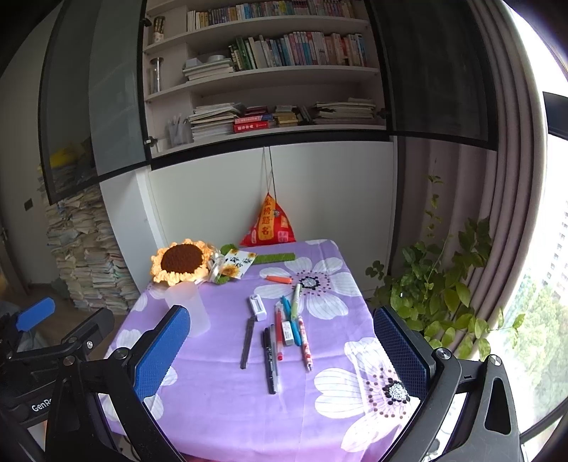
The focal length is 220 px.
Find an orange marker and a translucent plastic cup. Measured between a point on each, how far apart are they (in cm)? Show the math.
Orange marker: pixel (283, 279), depth ≈ 53.8 cm
Translucent plastic cup: pixel (184, 294), depth ≈ 38.3 cm
Offset across the image ≈ 19.0 cm
Depth offset = 53.8 - 38.3 = 15.5 cm
Straight-line distance = sqrt(offset across the image^2 + depth offset^2) = sqrt(19.0^2 + 15.5^2) = 24.5 cm
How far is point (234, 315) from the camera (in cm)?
45.0
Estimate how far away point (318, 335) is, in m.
0.380
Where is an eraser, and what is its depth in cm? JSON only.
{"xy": [259, 311], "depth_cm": 43.7}
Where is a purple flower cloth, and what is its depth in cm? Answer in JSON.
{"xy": [216, 409], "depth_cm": 25.4}
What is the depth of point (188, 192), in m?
0.819
